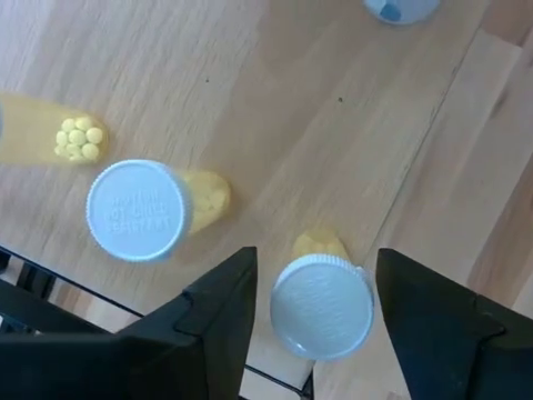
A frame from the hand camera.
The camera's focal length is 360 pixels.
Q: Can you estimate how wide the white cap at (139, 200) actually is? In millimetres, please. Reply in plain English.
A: The estimated width of the white cap at (139, 200) is 27 millimetres.
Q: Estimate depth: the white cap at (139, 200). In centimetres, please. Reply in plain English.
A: The white cap at (139, 200) appears at a camera distance of 9.1 centimetres.
